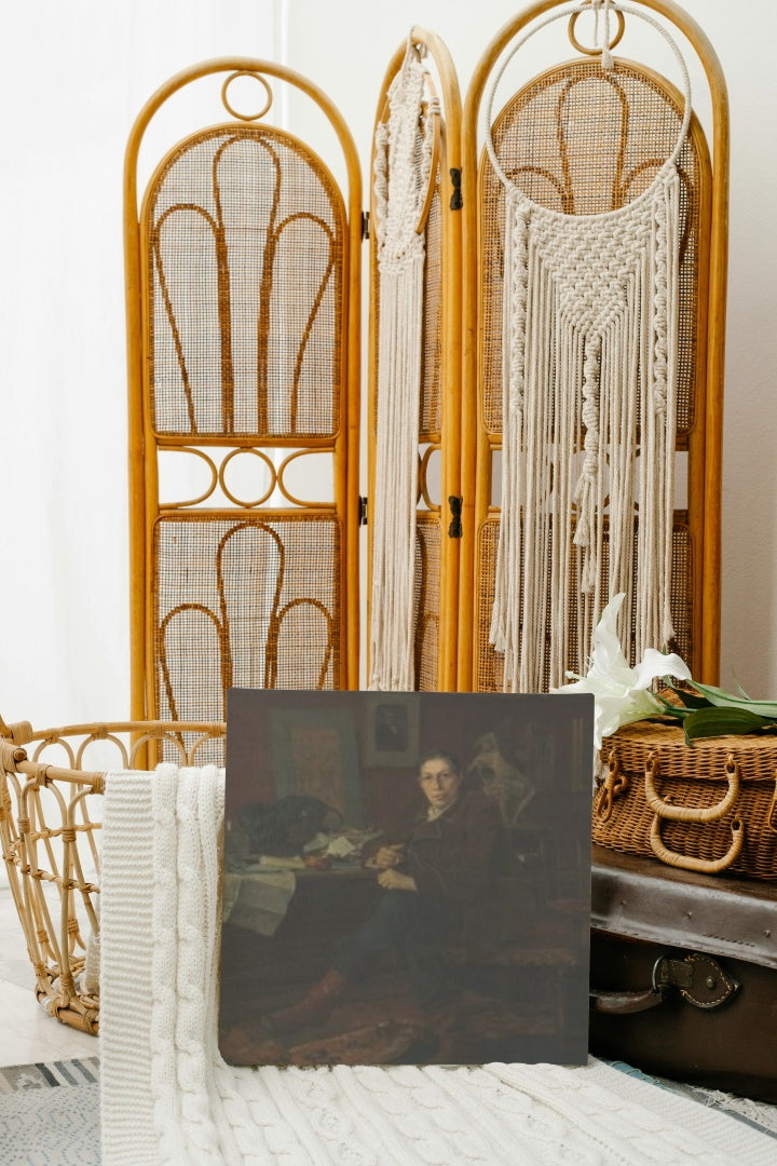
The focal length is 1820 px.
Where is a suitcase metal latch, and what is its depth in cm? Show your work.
Location: (694, 979)
Endpoints: (653, 970), (737, 990)
Span in pixels = √((737 − 653)² + (990 − 970)²) = 86 px
Real span ≈ 11.4 cm
Depth = focal length × real span ÷ span in pixels = 1820 × 11.4 ÷ 86 = 241.3 cm
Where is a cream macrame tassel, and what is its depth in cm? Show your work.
Location: (397, 376)
Endpoints: (389, 688), (411, 49)
Span in pixels = √((411 − 389)² + (688 − 49)²) = 639 px
Real span ≈ 117.1 cm
Depth = focal length × real span ÷ span in pixels = 1820 × 117.1 ÷ 639 = 333.5 cm
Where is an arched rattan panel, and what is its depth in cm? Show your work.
Location: (241, 408)
Endpoints: (222, 716), (246, 63)
Span in pixels = √((246 − 222)² + (716 − 63)²) = 653 px
Real span ≈ 124.1 cm
Depth = focal length × real span ÷ span in pixels = 1820 × 124.1 ÷ 653 = 345.9 cm
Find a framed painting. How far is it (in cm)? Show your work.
Location: (405, 878)
Endpoints: (310, 1063), (499, 696)
Span in pixels = √((499 − 310)² + (1063 − 696)²) = 413 px
Real span ≈ 52.5 cm
Depth = focal length × real span ÷ span in pixels = 1820 × 52.5 ÷ 413 = 231.4 cm
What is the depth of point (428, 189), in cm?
321.7
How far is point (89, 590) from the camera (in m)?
4.095
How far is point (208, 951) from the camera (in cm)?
232.3
